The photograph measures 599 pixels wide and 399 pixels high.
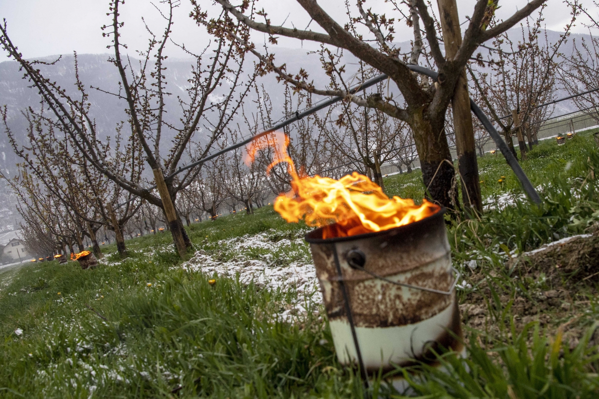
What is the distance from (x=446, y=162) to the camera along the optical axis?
295cm

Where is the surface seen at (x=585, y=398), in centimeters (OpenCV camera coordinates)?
(86, 60, 100)

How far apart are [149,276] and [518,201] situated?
15.4 feet

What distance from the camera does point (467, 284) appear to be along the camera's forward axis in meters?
2.18

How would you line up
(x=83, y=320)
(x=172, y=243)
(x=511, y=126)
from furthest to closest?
(x=172, y=243), (x=511, y=126), (x=83, y=320)

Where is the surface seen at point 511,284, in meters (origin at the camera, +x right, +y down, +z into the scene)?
(1.29, 0.52, 2.03)

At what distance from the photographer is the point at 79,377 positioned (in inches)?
79.6

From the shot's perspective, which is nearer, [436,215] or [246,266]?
[436,215]

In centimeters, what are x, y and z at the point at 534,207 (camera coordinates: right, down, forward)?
(173, 6, 246)

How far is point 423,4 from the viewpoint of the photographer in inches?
99.9

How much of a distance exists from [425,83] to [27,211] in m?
22.7

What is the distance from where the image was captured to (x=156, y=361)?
6.51 ft

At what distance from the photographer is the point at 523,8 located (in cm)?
249

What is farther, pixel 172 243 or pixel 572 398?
pixel 172 243

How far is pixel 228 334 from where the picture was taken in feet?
6.61

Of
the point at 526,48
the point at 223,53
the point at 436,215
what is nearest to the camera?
the point at 436,215

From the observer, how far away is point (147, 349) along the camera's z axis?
2092 millimetres

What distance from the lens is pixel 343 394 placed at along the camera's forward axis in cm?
137

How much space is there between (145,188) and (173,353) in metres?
5.46

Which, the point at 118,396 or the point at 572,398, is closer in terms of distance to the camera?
the point at 572,398

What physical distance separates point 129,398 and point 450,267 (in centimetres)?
176

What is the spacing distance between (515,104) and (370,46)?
2013cm

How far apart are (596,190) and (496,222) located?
74 cm
